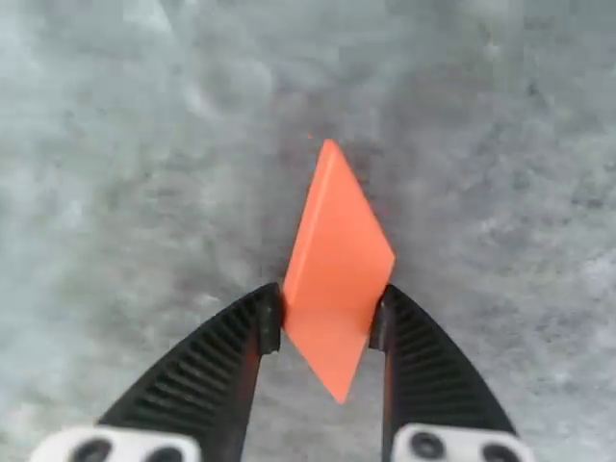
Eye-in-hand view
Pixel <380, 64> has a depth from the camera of 4.2 inches.
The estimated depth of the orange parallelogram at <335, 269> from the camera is 4.4 inches.
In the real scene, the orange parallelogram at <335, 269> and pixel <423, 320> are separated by 1.0 inches, point to point.
